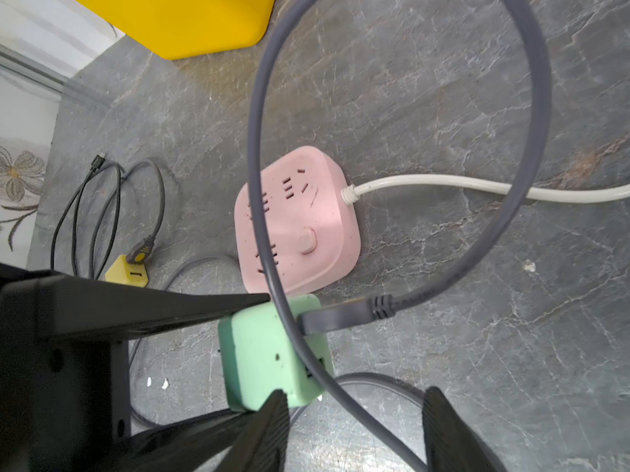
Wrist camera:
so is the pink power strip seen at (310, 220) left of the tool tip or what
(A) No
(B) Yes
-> B
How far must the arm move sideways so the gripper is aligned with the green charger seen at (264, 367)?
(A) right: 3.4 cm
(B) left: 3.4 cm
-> B
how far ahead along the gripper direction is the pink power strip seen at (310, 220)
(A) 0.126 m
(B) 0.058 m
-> A
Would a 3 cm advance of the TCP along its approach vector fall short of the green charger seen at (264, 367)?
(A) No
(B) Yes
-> A
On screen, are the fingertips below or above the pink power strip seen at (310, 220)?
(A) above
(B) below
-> B
